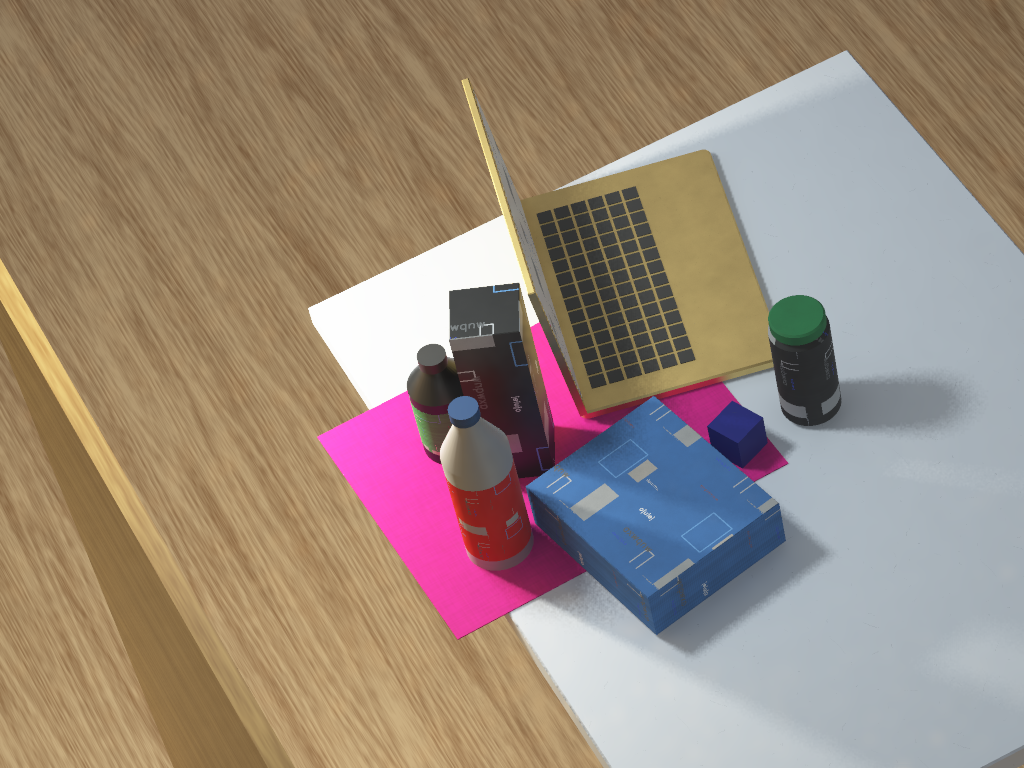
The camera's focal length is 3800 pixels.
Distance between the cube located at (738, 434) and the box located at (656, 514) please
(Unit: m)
0.14 m
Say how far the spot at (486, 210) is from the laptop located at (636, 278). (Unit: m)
1.33 m
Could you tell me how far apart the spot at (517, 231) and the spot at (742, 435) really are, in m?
0.30 m
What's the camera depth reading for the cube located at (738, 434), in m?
3.80 m
